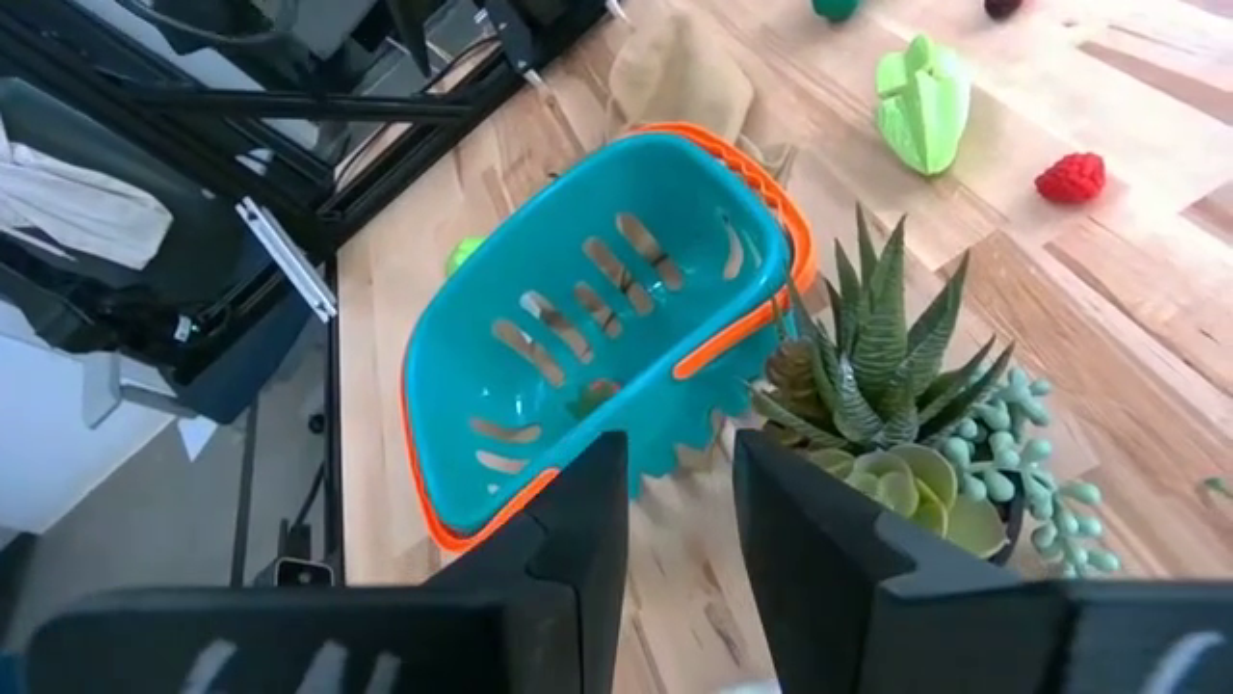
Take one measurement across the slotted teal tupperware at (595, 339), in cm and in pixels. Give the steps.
Physical size: about 22.2 cm
Edges: (415, 477), (766, 209)
Size in pixels = sqrt((766 - 415)^2 + (477 - 209)^2) = 442 px
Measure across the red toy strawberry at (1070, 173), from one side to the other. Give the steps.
Physical size: about 2.2 cm
Edges: (1070, 155), (1070, 203)
Size in pixels = 203 - 155 = 48 px
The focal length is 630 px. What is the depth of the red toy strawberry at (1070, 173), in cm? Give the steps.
Depth = focal length * physical size / size in pixels = 630 * 2.2 / 48 = 28.9 cm
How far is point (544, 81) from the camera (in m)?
0.64
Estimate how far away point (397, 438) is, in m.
0.51
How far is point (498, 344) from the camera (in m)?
0.41
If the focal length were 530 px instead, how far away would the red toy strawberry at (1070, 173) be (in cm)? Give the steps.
Depth = focal length * physical size / size in pixels = 530 * 2.2 / 48 = 24.3 cm
